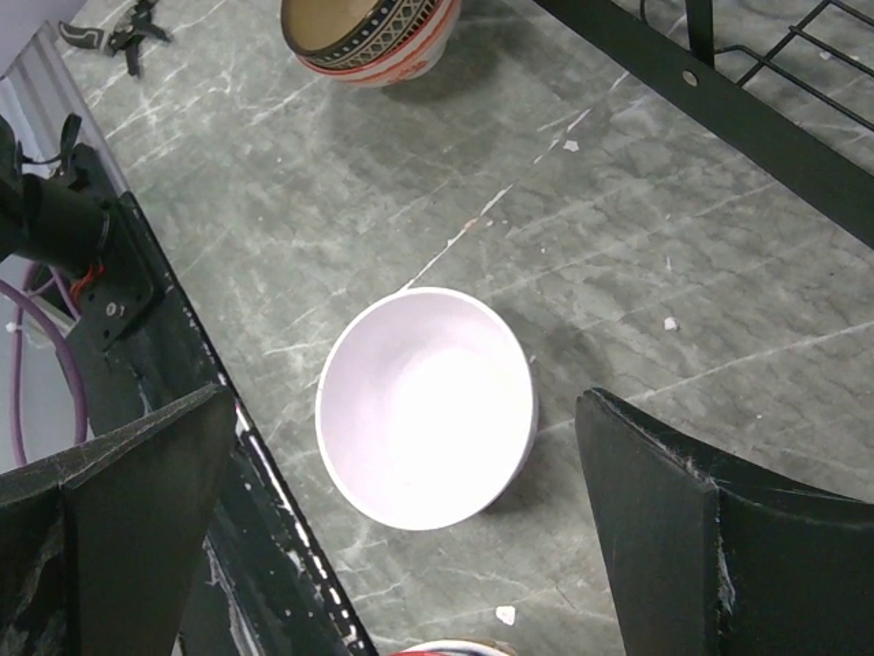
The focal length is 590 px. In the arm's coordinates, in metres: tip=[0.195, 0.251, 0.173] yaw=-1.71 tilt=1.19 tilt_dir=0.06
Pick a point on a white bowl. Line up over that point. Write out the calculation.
White bowl: pixel (426, 402)
Going straight down, the gripper lands at: (536, 435)
Offset right in the image ≈ -0.073 m
Offset up in the image ≈ 0.024 m
Image right, in the arm's axes = (cos(yaw), sin(yaw)) = (cos(-1.71), sin(-1.71)) = (-0.139, -0.990)
Image up, in the arm's axes = (-sin(yaw), cos(yaw)) = (0.990, -0.139)
Move = offset right × image right + offset up × image up = -0.073 × (-0.139, -0.990) + 0.024 × (0.990, -0.139) = (0.034, 0.069) m
Target = tip + move = (0.195, 0.251) + (0.034, 0.069) = (0.229, 0.320) m
Distance to move = √(0.034² + 0.069²) = 0.077 m
Lined up to begin with (within 0.02 m)? 0.077 ≥ 0.02, so no
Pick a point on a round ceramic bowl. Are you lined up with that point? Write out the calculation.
Round ceramic bowl: pixel (342, 33)
Going straight down, the gripper lands at: (536, 435)
Offset right in the image ≈ -0.081 m
Offset up in the image ≈ 0.205 m
Image right, in the arm's axes = (cos(yaw), sin(yaw)) = (cos(-1.71), sin(-1.71)) = (-0.139, -0.990)
Image up, in the arm's axes = (-sin(yaw), cos(yaw)) = (0.990, -0.139)
Move = offset right × image right + offset up × image up = -0.081 × (-0.139, -0.990) + 0.205 × (0.990, -0.139) = (0.214, 0.052) m
Target = tip + move = (0.195, 0.251) + (0.214, 0.052) = (0.409, 0.303) m
Distance to move = √(0.214² + 0.052²) = 0.220 m
Lined up (within 0.02 m)? 0.220 ≥ 0.02, so no
